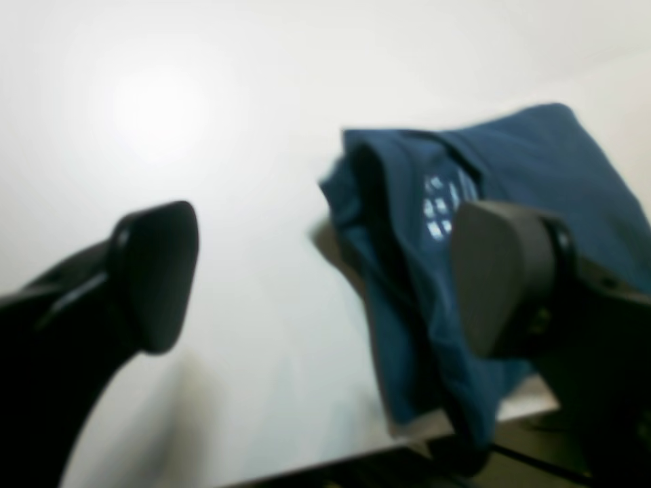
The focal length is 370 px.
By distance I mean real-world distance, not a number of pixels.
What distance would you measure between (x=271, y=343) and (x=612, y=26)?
439 mm

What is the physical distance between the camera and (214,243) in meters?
0.185

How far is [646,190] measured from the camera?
0.325 meters

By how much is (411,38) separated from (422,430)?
0.253 metres

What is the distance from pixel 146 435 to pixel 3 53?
0.603ft

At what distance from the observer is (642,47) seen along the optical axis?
0.370 metres

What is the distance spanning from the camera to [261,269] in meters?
0.193

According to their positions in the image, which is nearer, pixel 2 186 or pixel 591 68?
pixel 2 186

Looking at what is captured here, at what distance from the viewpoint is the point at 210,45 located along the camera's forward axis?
203 mm

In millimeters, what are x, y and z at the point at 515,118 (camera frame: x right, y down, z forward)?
(141, -92, 271)

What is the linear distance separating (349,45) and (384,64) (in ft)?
0.087

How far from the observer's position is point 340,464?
0.617 feet

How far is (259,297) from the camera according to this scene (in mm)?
190

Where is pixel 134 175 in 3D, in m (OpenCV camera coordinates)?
(-0.091, -0.033, 0.177)

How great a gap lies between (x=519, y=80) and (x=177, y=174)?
0.268 m

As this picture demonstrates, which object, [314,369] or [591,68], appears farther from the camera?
[591,68]

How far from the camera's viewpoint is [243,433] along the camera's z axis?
0.176 m

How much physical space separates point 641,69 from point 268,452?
0.477m

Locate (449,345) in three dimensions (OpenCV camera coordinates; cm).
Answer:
(6.2, 5.1, 18.3)

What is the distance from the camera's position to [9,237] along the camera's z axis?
0.507ft

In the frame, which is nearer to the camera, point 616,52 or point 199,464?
point 199,464
